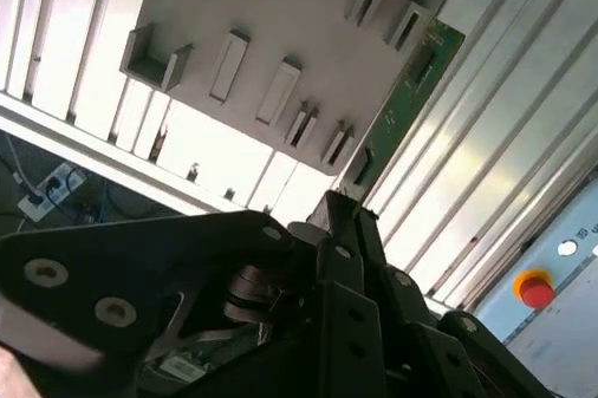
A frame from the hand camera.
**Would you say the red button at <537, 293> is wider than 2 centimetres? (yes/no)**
yes

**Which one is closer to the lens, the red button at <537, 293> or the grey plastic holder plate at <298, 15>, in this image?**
The grey plastic holder plate is the nearer one.

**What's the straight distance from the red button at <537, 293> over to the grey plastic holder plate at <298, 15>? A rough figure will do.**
Best guess: 0.32 metres.

